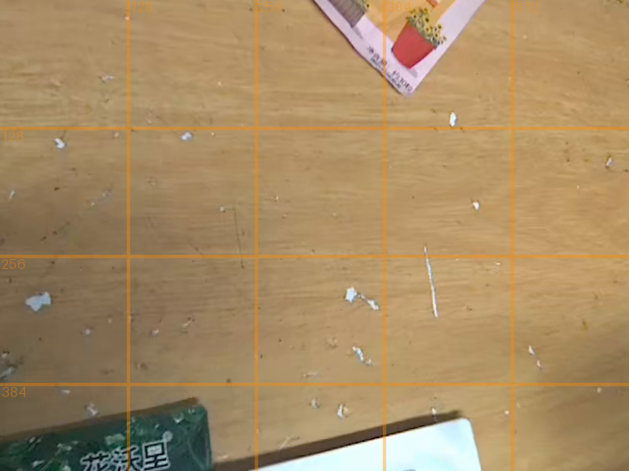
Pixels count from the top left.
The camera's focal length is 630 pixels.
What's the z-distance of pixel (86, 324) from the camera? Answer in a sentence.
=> Its depth is about 0.230m.
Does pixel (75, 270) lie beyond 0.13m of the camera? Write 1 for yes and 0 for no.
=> 1
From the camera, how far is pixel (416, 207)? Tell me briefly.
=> Approximately 0.298m.
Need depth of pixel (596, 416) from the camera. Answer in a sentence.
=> It's about 0.298m away.
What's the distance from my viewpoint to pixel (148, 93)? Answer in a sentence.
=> It's 0.267m away.
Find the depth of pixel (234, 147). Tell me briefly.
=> Somewhere near 0.273m.
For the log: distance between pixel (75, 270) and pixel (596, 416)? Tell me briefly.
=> Around 0.243m.
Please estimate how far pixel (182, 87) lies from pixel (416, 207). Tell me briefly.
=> ~0.116m
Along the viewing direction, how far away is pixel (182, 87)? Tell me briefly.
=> Close to 0.273m.
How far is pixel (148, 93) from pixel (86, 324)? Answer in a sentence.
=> My estimate is 0.092m.
